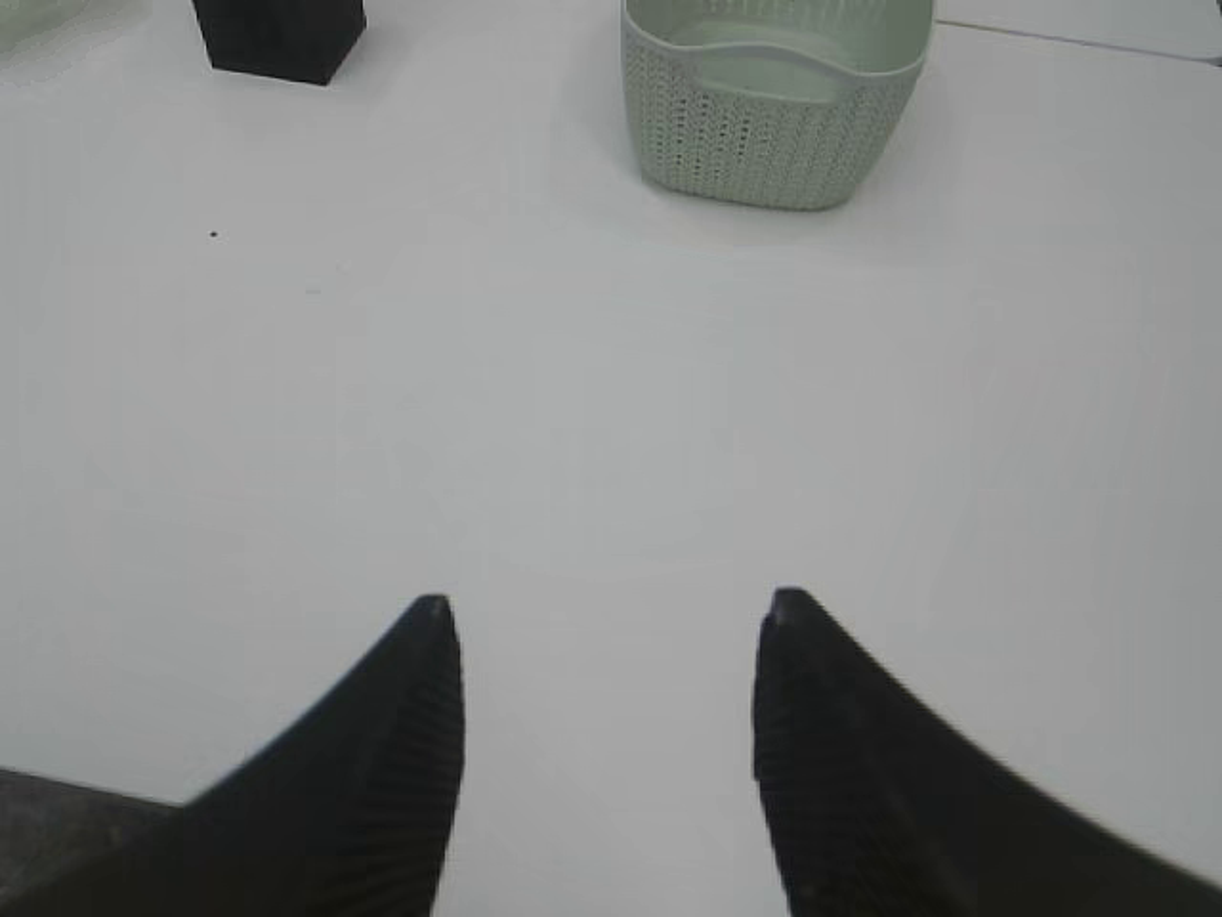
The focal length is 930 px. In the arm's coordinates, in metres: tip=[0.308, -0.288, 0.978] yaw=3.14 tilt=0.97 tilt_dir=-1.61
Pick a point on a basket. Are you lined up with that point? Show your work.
Basket: pixel (766, 104)
Going straight down, the gripper lands at: (559, 849)
Offset right in the picture ~ 0.093 m
Offset up in the picture ~ 0.316 m
Picture right, in the arm's axes = (cos(yaw), sin(yaw)) = (cos(3.14), sin(3.14)) = (-1.000, 0.002)
Picture up, in the arm's axes = (-sin(yaw), cos(yaw)) = (-0.002, -1.000)
Move = offset right * picture right + offset up * picture up = 0.093 * (-1.000, 0.002) + 0.316 * (-0.002, -1.000) = (-0.094, -0.316) m
Target = tip + move = (0.308, -0.288) + (-0.094, -0.316) = (0.214, -0.604) m
Length of the move = sqrt((-0.094)**2 + (-0.316)**2) = 0.330 m
Lined up (within 0.02 m)? 0.330 >= 0.02, so no
